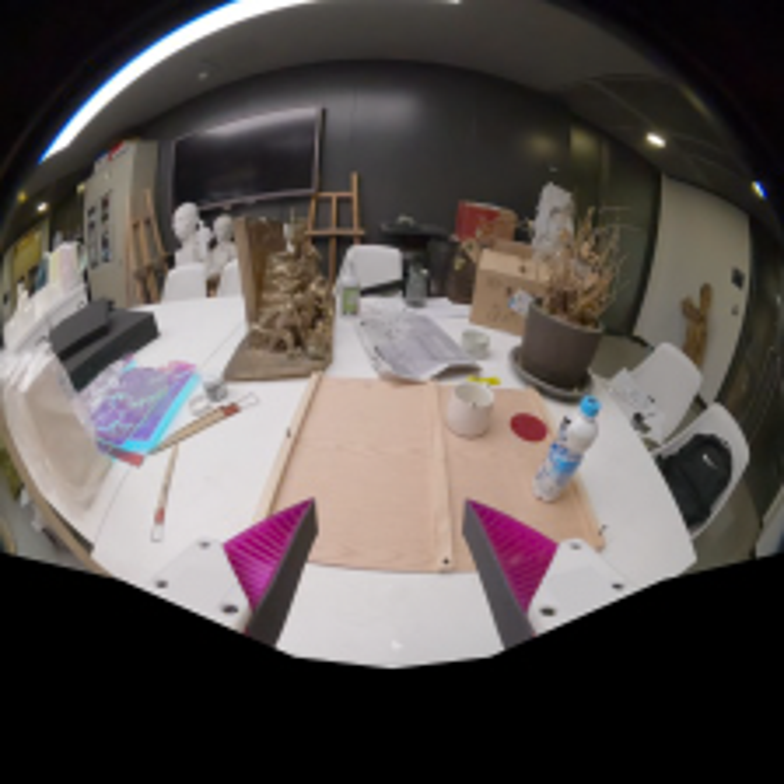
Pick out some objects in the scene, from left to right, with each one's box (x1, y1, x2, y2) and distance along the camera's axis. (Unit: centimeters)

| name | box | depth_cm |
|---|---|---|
| paintbrush | [150, 396, 259, 455] | 58.7 |
| white chair | [161, 262, 206, 304] | 171.9 |
| brown sculpture | [224, 217, 332, 382] | 70.0 |
| wooden drawing board | [259, 378, 602, 574] | 52.5 |
| plastic water bottle | [340, 259, 360, 315] | 95.4 |
| white chair | [343, 245, 402, 290] | 187.0 |
| newspaper | [357, 304, 480, 382] | 90.1 |
| white mug | [444, 382, 494, 438] | 64.5 |
| cardboard box | [469, 242, 550, 336] | 94.2 |
| dark red coaster | [511, 413, 550, 441] | 62.4 |
| potted dry plant | [518, 206, 623, 392] | 65.7 |
| plastic water bottle | [532, 396, 602, 500] | 38.3 |
| newspaper | [609, 371, 665, 444] | 113.7 |

